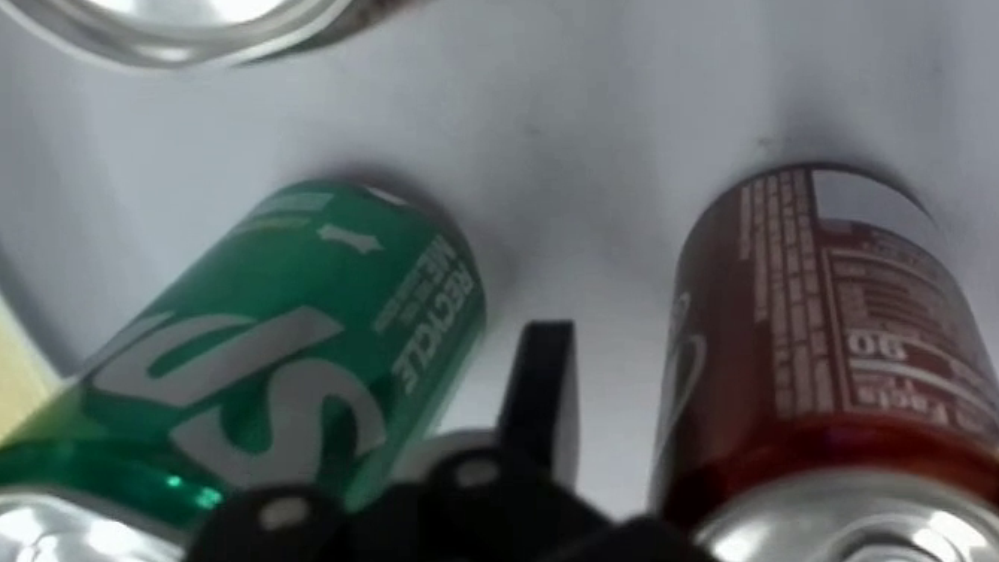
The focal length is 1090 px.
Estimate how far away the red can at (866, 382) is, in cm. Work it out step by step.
Actual span ≈ 4.9 cm
Opposite edges: (663, 399), (993, 372)
Span in the image = sqrt((993 - 663)^2 + (399 - 372)^2) = 331 px
Distance = focal length * actual span / span in the image = 1090 * 4.9 / 331 = 16.1 cm
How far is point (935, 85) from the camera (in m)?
0.21
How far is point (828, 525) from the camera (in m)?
0.13
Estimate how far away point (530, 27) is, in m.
0.22
